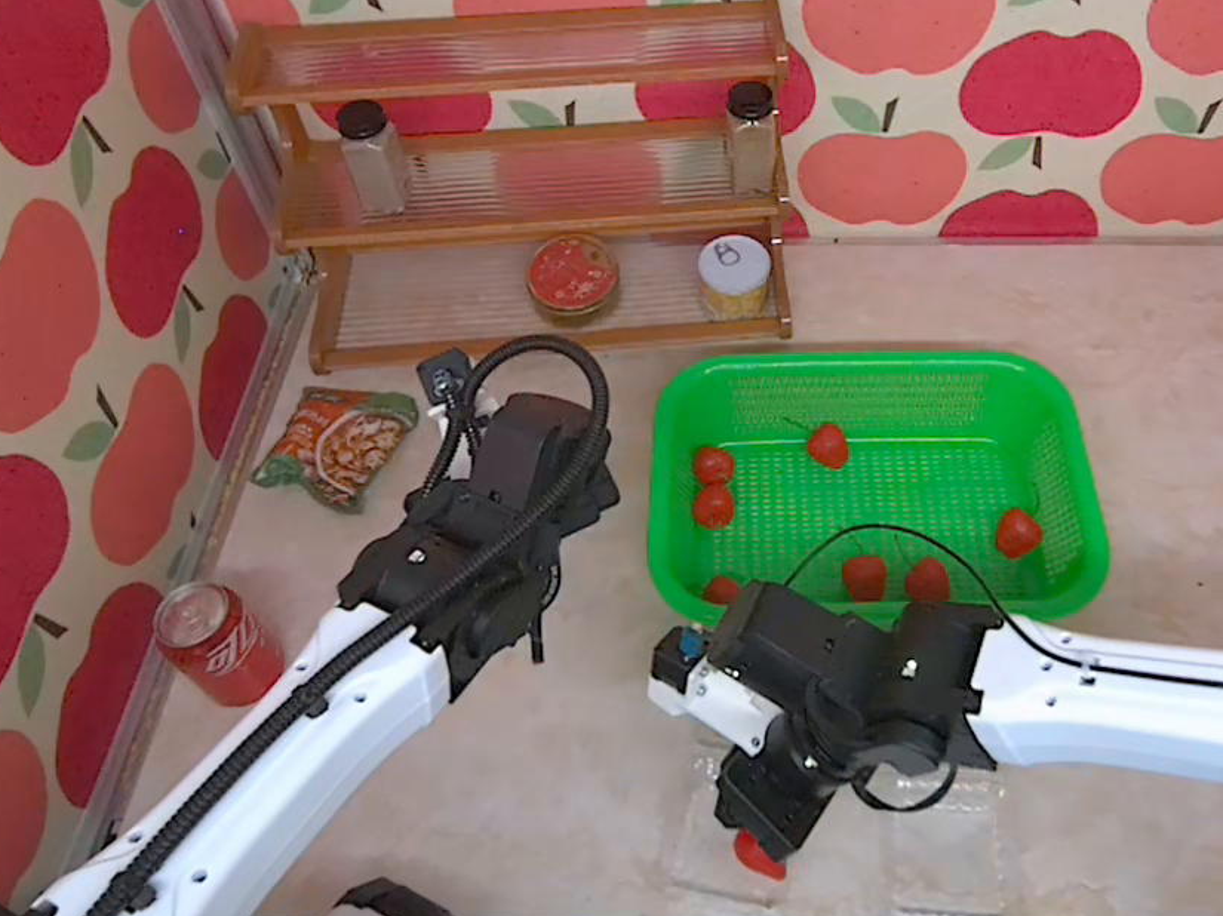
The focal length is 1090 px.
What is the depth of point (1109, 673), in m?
0.520
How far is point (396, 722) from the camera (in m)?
0.518
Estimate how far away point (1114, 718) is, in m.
0.510
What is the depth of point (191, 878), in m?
0.431
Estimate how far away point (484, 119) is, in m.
1.153
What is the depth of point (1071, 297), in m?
1.179
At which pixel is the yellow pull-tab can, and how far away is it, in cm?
(736, 271), 112.5 cm
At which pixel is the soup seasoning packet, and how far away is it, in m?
(338, 443), 1.042 m
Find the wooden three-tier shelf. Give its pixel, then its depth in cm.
(529, 178), 118.4 cm
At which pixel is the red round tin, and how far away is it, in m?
(569, 280), 1.140 m
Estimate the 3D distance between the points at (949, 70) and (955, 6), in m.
0.070
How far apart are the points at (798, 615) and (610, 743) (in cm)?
33.7
